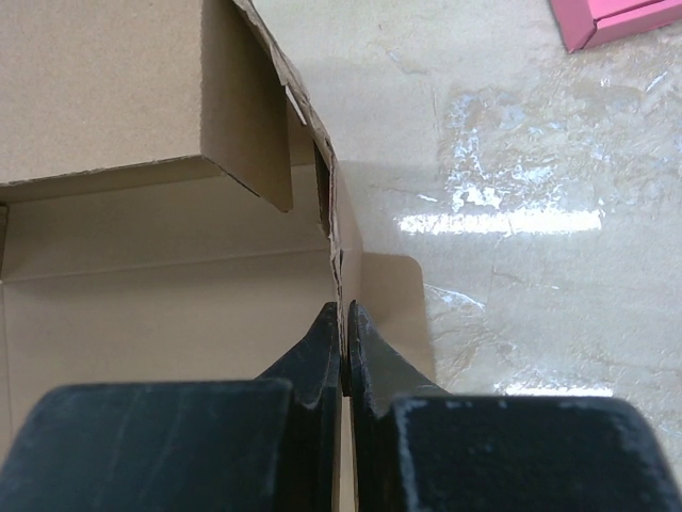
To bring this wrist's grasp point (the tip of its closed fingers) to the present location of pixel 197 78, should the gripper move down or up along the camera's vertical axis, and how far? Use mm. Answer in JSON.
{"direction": "up", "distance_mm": 68}

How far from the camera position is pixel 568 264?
0.25 meters

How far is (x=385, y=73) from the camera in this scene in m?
0.28

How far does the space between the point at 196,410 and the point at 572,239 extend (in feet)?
0.87

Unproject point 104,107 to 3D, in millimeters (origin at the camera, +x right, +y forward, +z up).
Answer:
(-69, 117, 44)

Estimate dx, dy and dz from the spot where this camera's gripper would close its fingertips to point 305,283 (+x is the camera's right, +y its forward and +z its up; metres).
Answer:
(-0.028, 0.131, 0.004)

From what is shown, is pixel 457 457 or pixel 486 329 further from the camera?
pixel 486 329

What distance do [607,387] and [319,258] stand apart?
0.19 meters

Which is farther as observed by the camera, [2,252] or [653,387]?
[2,252]

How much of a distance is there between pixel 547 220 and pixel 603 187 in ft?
0.12

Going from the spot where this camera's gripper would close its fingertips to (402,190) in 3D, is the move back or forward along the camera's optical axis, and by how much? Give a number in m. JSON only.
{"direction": "forward", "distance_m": 0.125}

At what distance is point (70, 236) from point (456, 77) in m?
0.30

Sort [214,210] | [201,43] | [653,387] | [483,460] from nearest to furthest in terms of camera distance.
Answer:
1. [483,460]
2. [201,43]
3. [653,387]
4. [214,210]

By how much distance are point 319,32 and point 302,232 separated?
0.14 m

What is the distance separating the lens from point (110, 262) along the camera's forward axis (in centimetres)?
30.2

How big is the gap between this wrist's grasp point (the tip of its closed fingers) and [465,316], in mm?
136

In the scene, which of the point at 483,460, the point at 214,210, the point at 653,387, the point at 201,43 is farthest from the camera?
the point at 214,210

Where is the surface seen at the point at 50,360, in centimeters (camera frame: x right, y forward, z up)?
(-22.2, 30.7, -7.2)

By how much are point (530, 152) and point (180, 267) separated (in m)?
0.24

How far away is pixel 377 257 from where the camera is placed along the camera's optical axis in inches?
10.79

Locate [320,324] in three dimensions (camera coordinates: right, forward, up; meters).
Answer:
(-0.008, 0.119, -0.018)

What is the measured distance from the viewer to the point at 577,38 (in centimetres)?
24.5

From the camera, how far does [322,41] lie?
0.29 metres

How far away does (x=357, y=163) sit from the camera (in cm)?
28.1

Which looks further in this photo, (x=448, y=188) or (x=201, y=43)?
(x=448, y=188)

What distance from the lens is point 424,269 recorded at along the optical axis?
26.9 centimetres

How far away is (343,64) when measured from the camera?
0.939 feet
